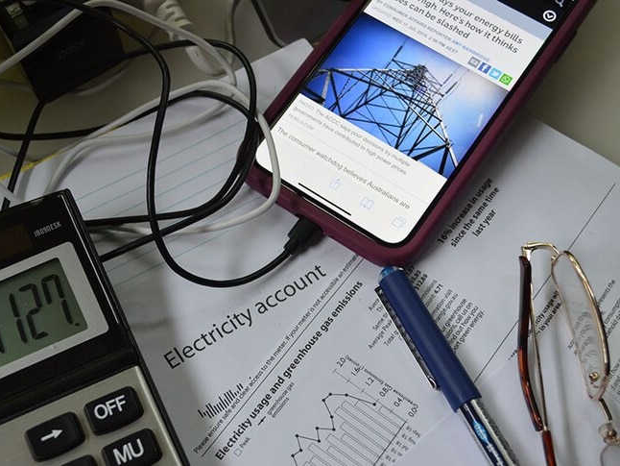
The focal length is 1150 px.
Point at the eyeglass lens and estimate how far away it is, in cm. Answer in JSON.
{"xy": [583, 322], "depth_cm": 38.1}
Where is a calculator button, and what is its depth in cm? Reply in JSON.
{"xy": [55, 436], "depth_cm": 33.5}
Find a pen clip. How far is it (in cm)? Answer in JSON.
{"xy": [407, 338], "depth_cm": 37.4}
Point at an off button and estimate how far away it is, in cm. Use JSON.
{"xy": [113, 410], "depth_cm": 33.9}
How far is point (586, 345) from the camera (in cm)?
37.7
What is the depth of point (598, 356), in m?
0.375
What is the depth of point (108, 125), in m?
0.402
